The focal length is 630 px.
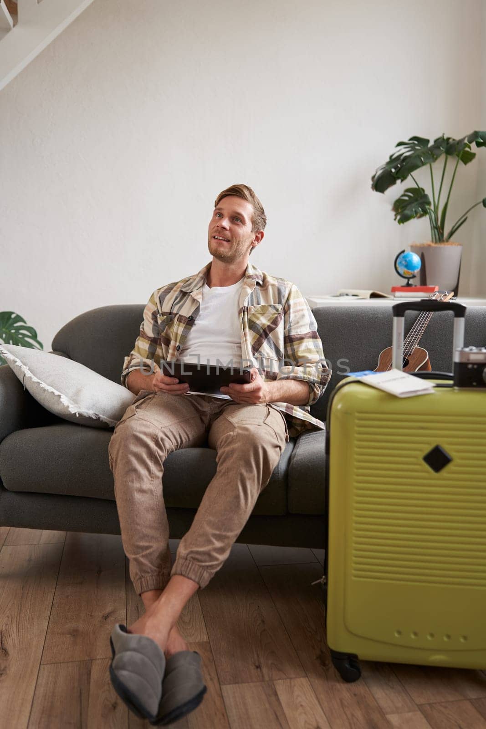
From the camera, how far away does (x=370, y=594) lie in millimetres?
1362

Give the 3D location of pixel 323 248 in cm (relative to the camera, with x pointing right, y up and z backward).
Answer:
(43, 62, -336)

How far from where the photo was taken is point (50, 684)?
136 centimetres

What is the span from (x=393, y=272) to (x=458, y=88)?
1.01 metres

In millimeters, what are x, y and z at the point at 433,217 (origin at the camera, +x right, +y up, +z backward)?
(1023, 788, -3379)

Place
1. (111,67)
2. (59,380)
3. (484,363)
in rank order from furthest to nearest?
(111,67)
(59,380)
(484,363)

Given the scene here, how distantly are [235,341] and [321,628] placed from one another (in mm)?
900

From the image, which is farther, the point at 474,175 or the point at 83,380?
the point at 474,175

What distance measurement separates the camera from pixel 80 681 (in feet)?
4.51

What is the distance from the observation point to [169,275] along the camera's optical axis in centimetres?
329

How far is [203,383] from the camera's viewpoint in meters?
1.69

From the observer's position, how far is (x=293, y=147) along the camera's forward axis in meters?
3.29

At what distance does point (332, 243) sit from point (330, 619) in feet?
7.64

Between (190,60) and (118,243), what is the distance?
3.24 feet

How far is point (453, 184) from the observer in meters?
3.38

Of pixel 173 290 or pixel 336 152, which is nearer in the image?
pixel 173 290

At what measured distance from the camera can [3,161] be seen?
3150 mm

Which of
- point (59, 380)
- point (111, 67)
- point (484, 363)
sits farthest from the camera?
point (111, 67)

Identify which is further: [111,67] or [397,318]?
[111,67]

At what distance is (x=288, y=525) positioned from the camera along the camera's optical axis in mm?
1756

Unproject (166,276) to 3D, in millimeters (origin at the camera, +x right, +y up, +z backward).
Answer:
(-400, 458, -3293)

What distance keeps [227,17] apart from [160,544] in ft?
9.06

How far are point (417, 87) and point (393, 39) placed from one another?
0.27 metres
